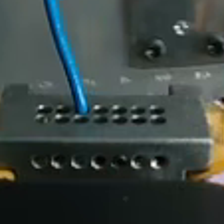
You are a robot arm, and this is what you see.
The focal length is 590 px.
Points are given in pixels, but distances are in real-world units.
[INFO] distance from the spot at pixel (x=217, y=8) to the spot at pixel (x=161, y=159): 7.4 inches
[INFO] distance from the spot at pixel (x=62, y=159) to the connector located at (x=96, y=114): 0.5 inches
[INFO] distance from the spot at pixel (x=141, y=155) to the spot at pixel (x=181, y=66): 7.4 inches
[INFO] distance from the spot at pixel (x=215, y=221) to the spot at pixel (x=28, y=101): 2.2 inches
[INFO] nearer item, the spot at pixel (x=181, y=66) vs the connector located at (x=96, y=114): the connector located at (x=96, y=114)
[INFO] the spot at pixel (x=28, y=101) distance from viewpoint: 4.9 inches
